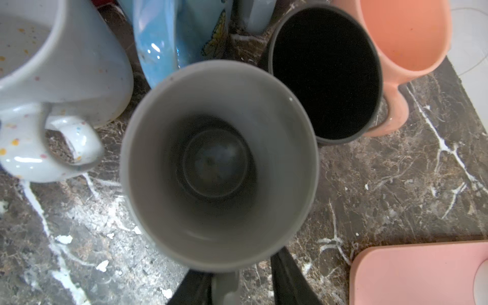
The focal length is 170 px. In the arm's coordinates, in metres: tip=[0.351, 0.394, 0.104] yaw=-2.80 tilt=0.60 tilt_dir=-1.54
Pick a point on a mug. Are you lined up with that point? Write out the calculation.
Mug: at (66, 84)
Spot straight below the gripper: (224, 211)
Gap right in the image ≈ -0.092 m
Gap up in the image ≈ 0.082 m
Image right, in the arm's axes = (cos(yaw), sin(yaw)) = (cos(-2.80), sin(-2.80)) = (-0.942, -0.335)
Image up, in the arm's axes = (-sin(yaw), cos(yaw)) = (0.335, -0.942)
Move = gap right · image right + gap up · image up = -0.092 · (-0.942, -0.335) + 0.082 · (0.335, -0.942) = (0.114, -0.046) m
Target = tip + move = (0.351, 0.394) + (0.114, -0.046) = (0.465, 0.348) m
Distance to move = √(0.114² + (-0.046)²) = 0.123 m
Lined up (within 0.02 m)? 0.123 ≥ 0.02, so no
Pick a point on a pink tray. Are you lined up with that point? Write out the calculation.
Pink tray: at (419, 274)
Spot straight below the gripper: (224, 211)
Gap right in the image ≈ 0.259 m
Gap up in the image ≈ -0.091 m
Image right, in the arm's axes = (cos(yaw), sin(yaw)) = (cos(-2.80), sin(-2.80)) = (-0.942, -0.335)
Image up, in the arm's axes = (-sin(yaw), cos(yaw)) = (0.335, -0.942)
Move = gap right · image right + gap up · image up = 0.259 · (-0.942, -0.335) + (-0.091) · (0.335, -0.942) = (-0.274, -0.001) m
Target = tip + move = (0.351, 0.394) + (-0.274, -0.001) = (0.077, 0.393) m
Distance to move = √((-0.274)² + (-0.001)²) = 0.274 m
Lined up (within 0.02 m)? 0.274 ≥ 0.02, so no
